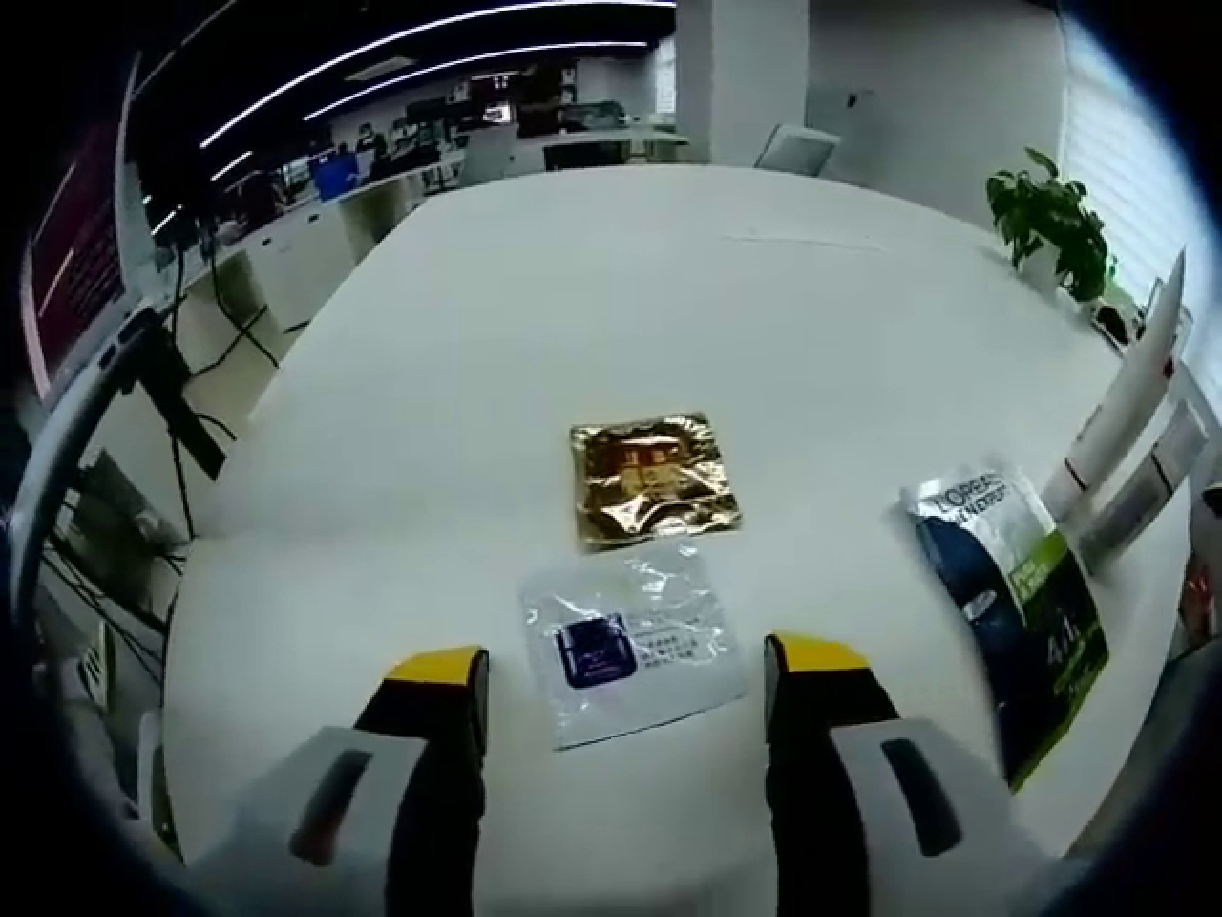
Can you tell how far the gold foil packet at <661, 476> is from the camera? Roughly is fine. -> 7 inches
